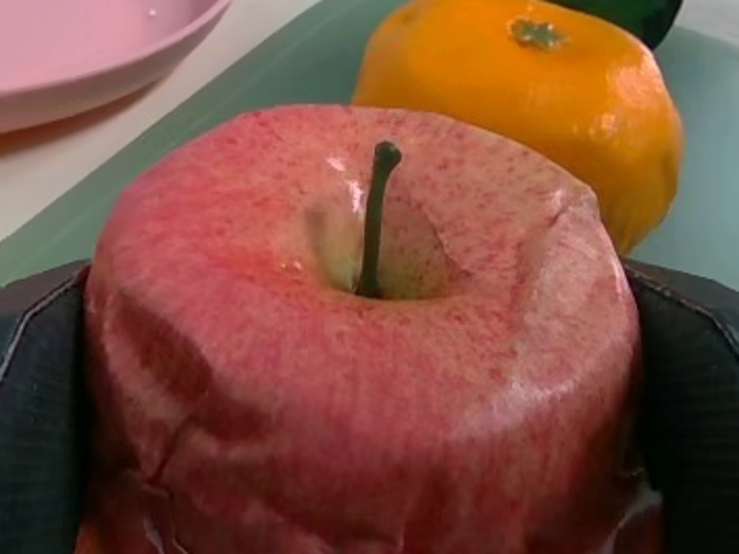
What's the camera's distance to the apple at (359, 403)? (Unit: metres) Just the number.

0.071

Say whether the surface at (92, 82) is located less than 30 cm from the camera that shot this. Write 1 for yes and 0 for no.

1

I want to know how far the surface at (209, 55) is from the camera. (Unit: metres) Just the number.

0.245

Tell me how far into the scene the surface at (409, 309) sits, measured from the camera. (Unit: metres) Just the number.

0.081

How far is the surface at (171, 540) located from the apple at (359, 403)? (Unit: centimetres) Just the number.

2.3

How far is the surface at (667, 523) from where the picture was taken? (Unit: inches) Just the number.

3.4

